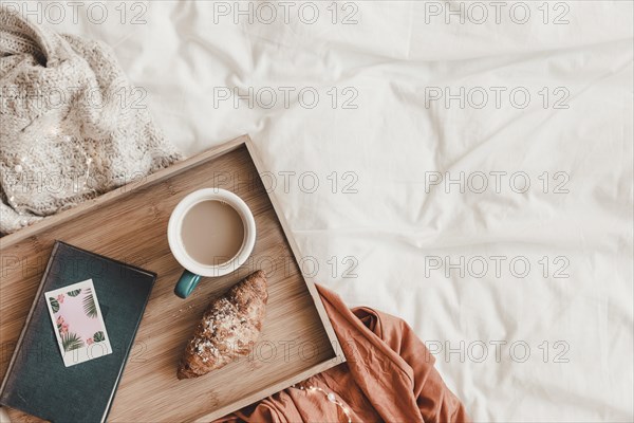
Q: Would a 11 centimeters slot accommodate the floral sticker on book located at <78, 323> widthwise?
Options: Yes | No
A: Yes
Q: How about the white ceramic mug located at <180, 246>, does it exceed 4.4 centimeters across?
Options: Yes | No
A: Yes
Q: distance from camera to the floral sticker on book located at <78, 323>?
Options: 95 centimeters | 64 centimeters
A: 95 centimeters
Q: Measure the floral sticker on book located at <78, 323> for me, longest side.
Options: 26 centimeters | 12 centimeters | 18 centimeters | 8 centimeters
A: 8 centimeters
Q: Can you tell how far the white ceramic mug located at <180, 246> is from the camera?
Options: 93 centimeters | 43 centimeters | 199 centimeters | 430 centimeters
A: 93 centimeters
